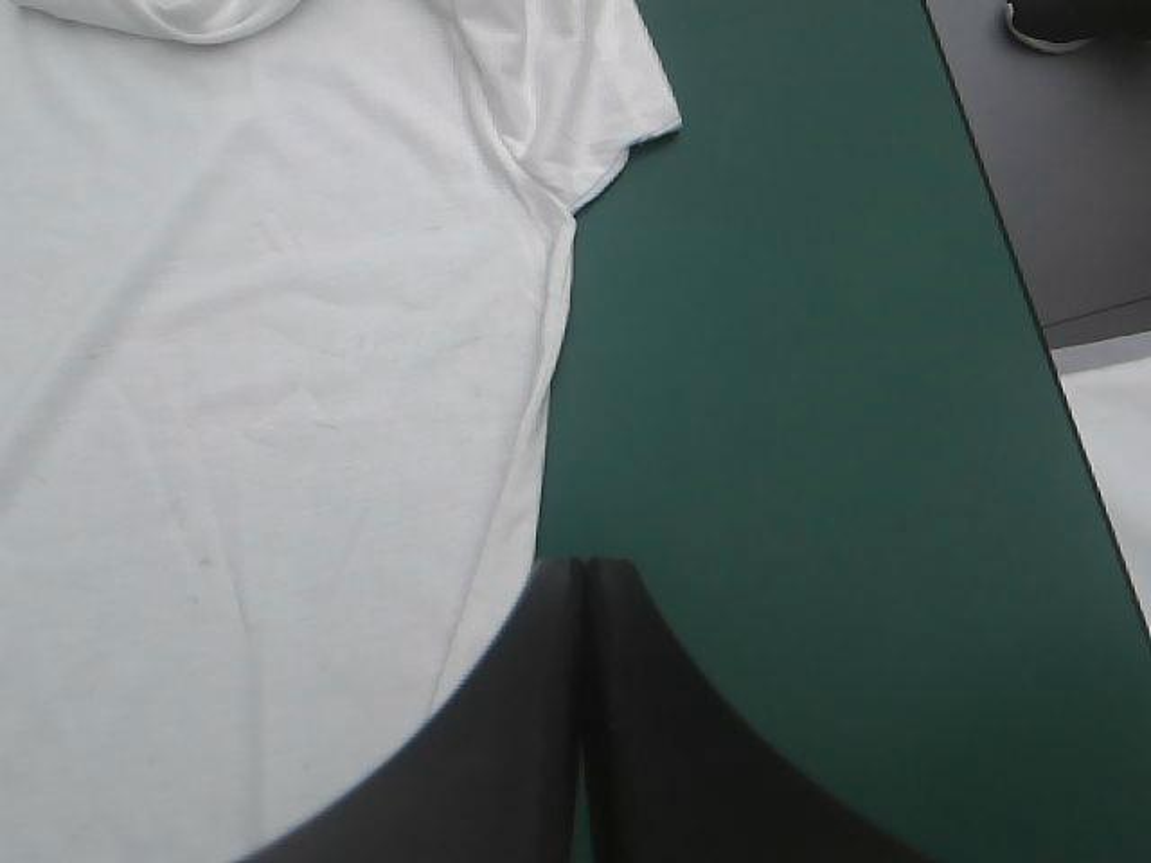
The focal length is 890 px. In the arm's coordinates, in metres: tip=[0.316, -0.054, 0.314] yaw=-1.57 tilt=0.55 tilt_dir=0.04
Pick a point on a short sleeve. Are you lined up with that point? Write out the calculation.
Short sleeve: at (578, 90)
Spot straight below the gripper: (584, 581)
Gap right in the image: about -0.007 m
Gap up in the image: about 0.210 m
Image right, in the arm's axes = (cos(yaw), sin(yaw)) = (cos(-1.57), sin(-1.57)) = (0.001, -1.000)
Image up, in the arm's axes = (-sin(yaw), cos(yaw)) = (1.000, 0.001)
Move = gap right * image right + gap up * image up = -0.007 * (0.001, -1.000) + 0.210 * (1.000, 0.001) = (0.210, 0.007) m
Goal = tip + move = (0.316, -0.054) + (0.210, 0.007) = (0.526, -0.047) m
Length of the move = sqrt(0.210^2 + 0.007^2) = 0.210 m
Lined up (within 0.02 m)? 0.210 >= 0.02, so no
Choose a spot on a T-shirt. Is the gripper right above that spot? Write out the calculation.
T-shirt: at (285, 241)
Spot straight below the gripper: (584, 581)
Gap right in the image: about -0.130 m
Gap up in the image: about 0.138 m
Image right, in the arm's axes = (cos(yaw), sin(yaw)) = (cos(-1.57), sin(-1.57)) = (0.001, -1.000)
Image up, in the arm's axes = (-sin(yaw), cos(yaw)) = (1.000, 0.001)
Move = gap right * image right + gap up * image up = -0.130 * (0.001, -1.000) + 0.138 * (1.000, 0.001) = (0.138, 0.130) m
Goal = tip + move = (0.316, -0.054) + (0.138, 0.130) = (0.454, 0.076) m
Length of the move = sqrt(0.138^2 + 0.130^2) = 0.190 m
Lined up (within 0.02 m)? 0.190 >= 0.02, so no
